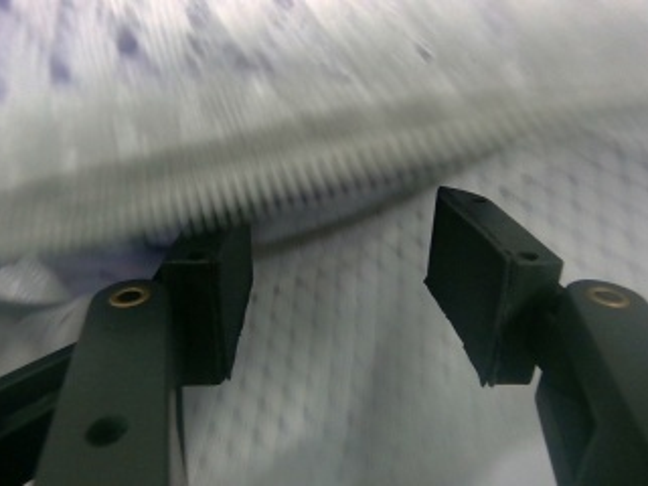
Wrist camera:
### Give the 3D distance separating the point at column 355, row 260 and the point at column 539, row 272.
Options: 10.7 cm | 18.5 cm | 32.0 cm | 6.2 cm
6.2 cm

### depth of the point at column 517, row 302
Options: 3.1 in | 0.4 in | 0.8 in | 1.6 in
3.1 in

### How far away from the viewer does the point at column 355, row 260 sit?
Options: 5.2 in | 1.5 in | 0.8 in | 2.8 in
5.2 in

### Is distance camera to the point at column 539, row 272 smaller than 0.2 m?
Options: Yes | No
Yes

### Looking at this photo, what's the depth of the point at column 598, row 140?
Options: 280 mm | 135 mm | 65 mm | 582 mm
135 mm

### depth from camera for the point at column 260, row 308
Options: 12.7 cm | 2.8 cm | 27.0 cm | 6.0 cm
12.7 cm

